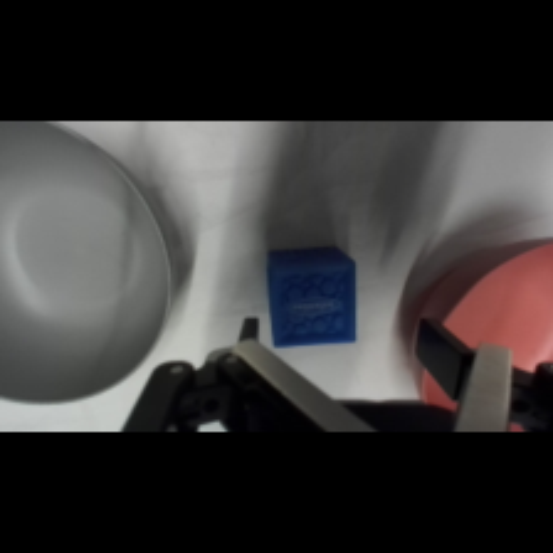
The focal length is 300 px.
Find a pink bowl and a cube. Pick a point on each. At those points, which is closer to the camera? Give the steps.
Pink bowl: at (494, 309), depth: about 24.6 cm
Cube: at (312, 297), depth: about 19.1 cm
Compare the depths: 19.1 < 24.6
Answer: cube
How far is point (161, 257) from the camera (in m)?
0.22
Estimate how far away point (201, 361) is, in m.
0.26
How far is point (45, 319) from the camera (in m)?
0.23
